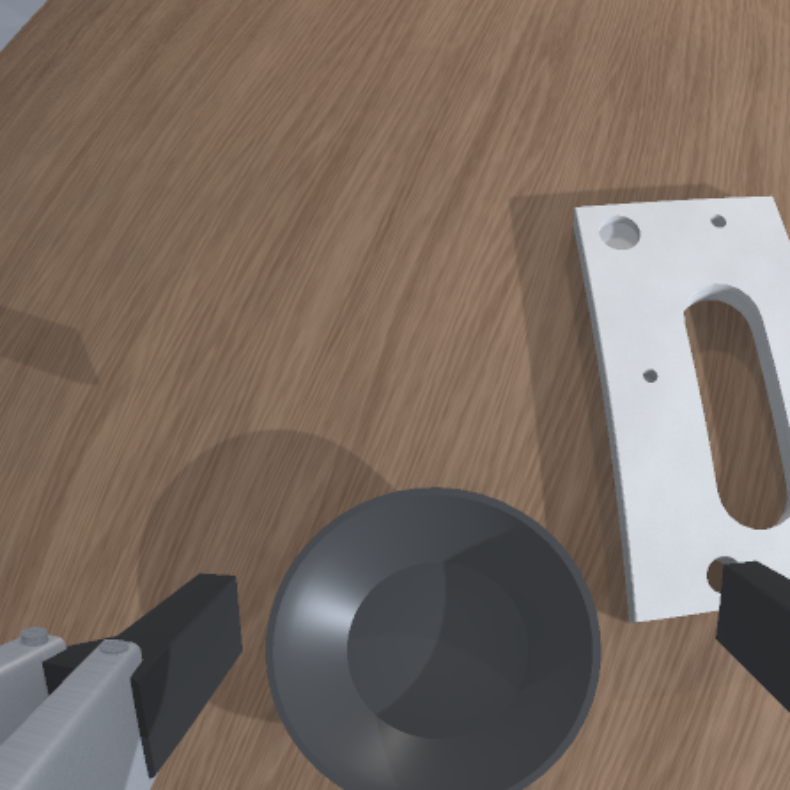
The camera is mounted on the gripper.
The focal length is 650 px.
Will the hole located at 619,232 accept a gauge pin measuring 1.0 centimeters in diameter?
yes

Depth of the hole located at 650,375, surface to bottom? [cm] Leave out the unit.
0.8

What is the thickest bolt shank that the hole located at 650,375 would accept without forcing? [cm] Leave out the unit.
0.6

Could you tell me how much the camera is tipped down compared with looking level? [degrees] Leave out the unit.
66

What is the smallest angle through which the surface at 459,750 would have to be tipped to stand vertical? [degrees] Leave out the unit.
47

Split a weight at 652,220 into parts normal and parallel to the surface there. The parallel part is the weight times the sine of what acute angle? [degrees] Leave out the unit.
0

